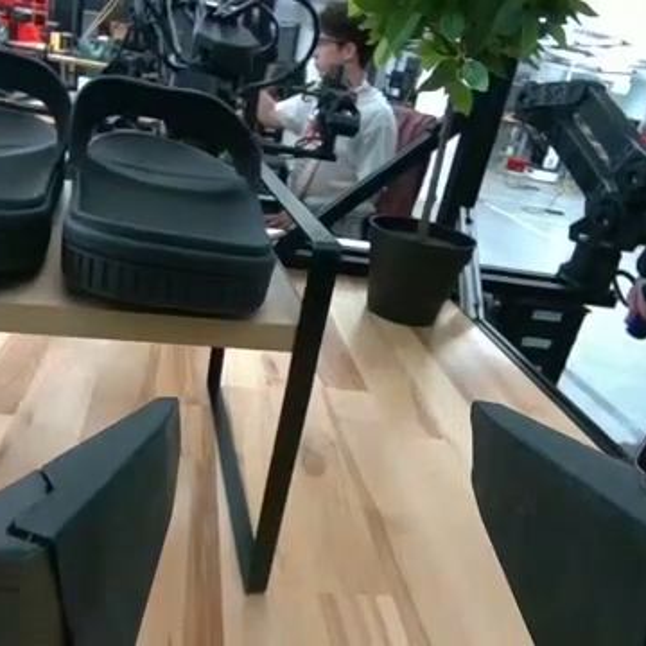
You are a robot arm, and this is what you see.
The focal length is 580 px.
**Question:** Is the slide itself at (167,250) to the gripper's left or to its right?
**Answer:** left

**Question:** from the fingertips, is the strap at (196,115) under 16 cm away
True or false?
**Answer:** false

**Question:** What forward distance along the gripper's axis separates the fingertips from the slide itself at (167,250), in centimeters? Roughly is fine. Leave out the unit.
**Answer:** 11

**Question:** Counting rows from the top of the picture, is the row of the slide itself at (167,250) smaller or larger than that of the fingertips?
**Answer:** smaller

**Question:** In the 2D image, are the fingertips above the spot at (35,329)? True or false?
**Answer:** false

